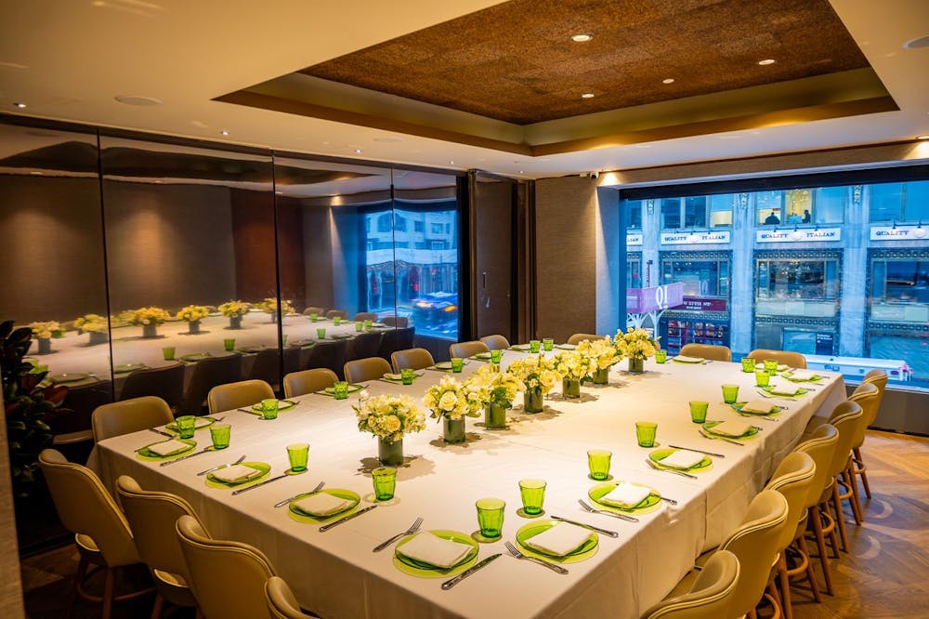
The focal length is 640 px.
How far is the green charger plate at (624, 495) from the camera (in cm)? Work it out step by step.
Opposite edges: (588, 497), (661, 497)
Actual span ≈ 26.6 cm
Span in pixels = 661 - 588 = 73 px
Distance from the camera = focal length × actual span / span in pixels = 640 × 26.6 / 73 = 233.2 cm
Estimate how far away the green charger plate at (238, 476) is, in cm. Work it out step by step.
Opposite edges: (206, 482), (270, 467)
Actual span ≈ 26.8 cm
Span in pixels = √((270 - 206)² + (482 - 467)²) = 66 px
Distance from the camera = focal length × actual span / span in pixels = 640 × 26.8 / 66 = 259.9 cm
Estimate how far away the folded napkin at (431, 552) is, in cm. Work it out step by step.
Opposite edges: (400, 543), (466, 558)
Actual span ≈ 20.5 cm
Span in pixels = √((466 - 400)² + (558 - 543)²) = 68 px
Distance from the camera = focal length × actual span / span in pixels = 640 × 20.5 / 68 = 192.9 cm
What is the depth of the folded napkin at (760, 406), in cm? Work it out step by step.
Opposite edges: (742, 406), (774, 409)
Actual span ≈ 17.9 cm
Span in pixels = √((774 - 742)² + (409 - 406)²) = 32 px
Distance from the camera = focal length × actual span / span in pixels = 640 × 17.9 / 32 = 358.0 cm
